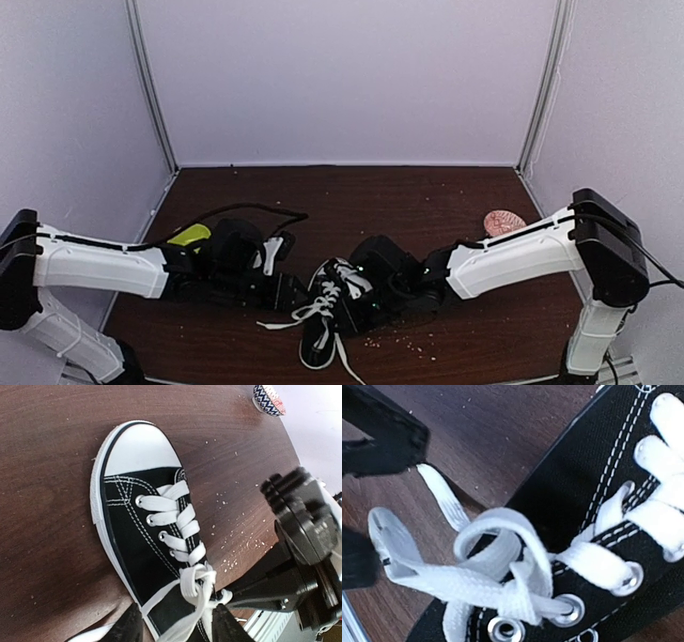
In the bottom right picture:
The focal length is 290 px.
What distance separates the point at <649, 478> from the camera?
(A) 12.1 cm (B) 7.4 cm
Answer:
(B)
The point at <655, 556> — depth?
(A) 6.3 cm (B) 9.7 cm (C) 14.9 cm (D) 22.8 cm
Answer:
(A)
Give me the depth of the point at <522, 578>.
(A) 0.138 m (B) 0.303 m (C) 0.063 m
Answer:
(C)
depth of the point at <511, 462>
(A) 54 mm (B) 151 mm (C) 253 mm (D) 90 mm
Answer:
(B)
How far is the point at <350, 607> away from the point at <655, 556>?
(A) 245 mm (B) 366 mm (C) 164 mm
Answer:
(A)
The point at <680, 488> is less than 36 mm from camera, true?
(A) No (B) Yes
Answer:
(A)
